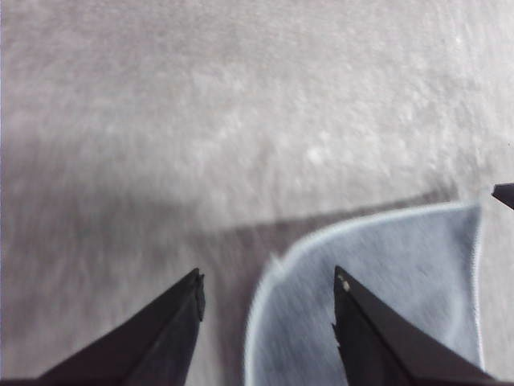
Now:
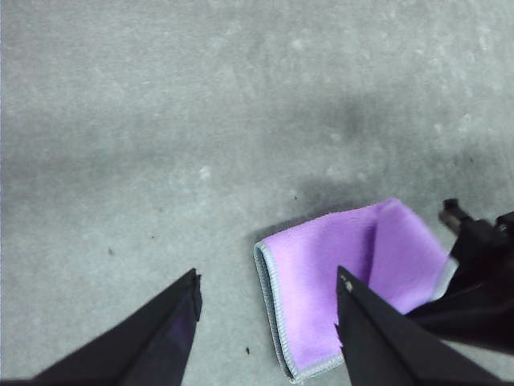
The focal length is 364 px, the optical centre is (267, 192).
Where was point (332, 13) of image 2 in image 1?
[353, 111]
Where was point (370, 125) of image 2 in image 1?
[394, 272]
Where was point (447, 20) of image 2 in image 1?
[452, 128]
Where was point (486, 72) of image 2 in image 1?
[481, 190]
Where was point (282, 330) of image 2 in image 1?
out of view
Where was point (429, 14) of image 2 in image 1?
[438, 119]
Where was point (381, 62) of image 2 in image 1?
[401, 181]
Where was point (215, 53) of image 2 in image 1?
[200, 170]
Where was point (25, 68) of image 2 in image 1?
out of view
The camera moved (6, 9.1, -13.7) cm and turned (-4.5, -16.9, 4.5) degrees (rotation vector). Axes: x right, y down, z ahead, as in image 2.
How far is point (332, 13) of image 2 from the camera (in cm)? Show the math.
In image 1: (353, 111)
Lens distortion: small
Without the rotation = (353, 111) rotated by (4.5, 16.9, -4.5) degrees = (473, 56)
Disparity in x = 473 - 332 = 141 px
Pixels from centre = 473 - 267 = 206 px
Depth = (focal length · move right - pixels from centre · move ahead) / disparity = (364 · 6 - 206 · (-13.7)) / 141 = (2184 - (-2822.2)) / 141 = 5006.2 / 141 = 35.5 cm
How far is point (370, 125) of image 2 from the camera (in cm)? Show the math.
In image 1: (394, 272)
Lens distortion: small
Without the rotation = (394, 272) rotated by (4.5, 16.9, -4.5) degrees = (536, 237)
Disparity in x = 536 - 370 = 166 px
Pixels from centre = 536 - 267 = 269 px
Depth = (focal length · move right - pixels from centre · move ahead) / disparity = (364 · 6 - 269 · (-13.7)) / 166 = (2184 - (-3685.3)) / 166 = 5869.3 / 166 = 35.4 cm
